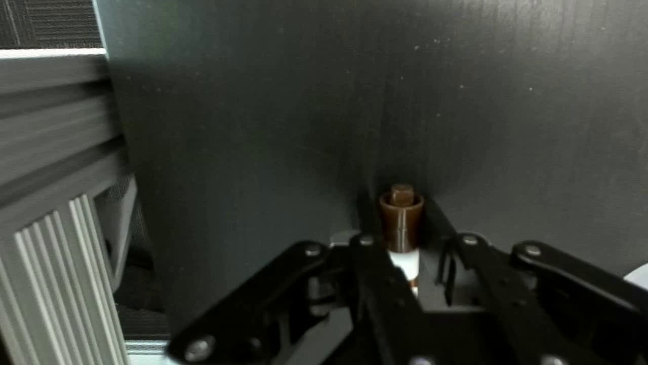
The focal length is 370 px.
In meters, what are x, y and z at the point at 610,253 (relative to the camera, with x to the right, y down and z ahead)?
(0.139, 0.034, 0.182)

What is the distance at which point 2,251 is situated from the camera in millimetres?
100

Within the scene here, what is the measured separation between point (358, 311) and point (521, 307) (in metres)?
0.044

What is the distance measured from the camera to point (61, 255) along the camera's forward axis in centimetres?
12.0

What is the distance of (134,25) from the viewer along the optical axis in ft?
0.480

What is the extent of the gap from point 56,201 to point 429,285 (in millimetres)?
164

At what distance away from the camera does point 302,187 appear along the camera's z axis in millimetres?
172

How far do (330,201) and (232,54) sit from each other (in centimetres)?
7.7

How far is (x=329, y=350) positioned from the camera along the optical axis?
0.692ft

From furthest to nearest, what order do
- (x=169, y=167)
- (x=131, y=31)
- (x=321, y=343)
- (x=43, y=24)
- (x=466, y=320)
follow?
1. (x=43, y=24)
2. (x=321, y=343)
3. (x=169, y=167)
4. (x=131, y=31)
5. (x=466, y=320)

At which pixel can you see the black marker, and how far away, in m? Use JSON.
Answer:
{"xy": [402, 228], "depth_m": 0.158}

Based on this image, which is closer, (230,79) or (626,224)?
(230,79)

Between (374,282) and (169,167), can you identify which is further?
(169,167)

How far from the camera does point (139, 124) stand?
0.526 feet

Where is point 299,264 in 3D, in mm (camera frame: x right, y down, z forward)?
(-8, 24, 111)

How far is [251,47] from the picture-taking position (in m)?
0.149

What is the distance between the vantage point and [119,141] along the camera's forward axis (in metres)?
0.158

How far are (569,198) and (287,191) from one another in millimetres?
130
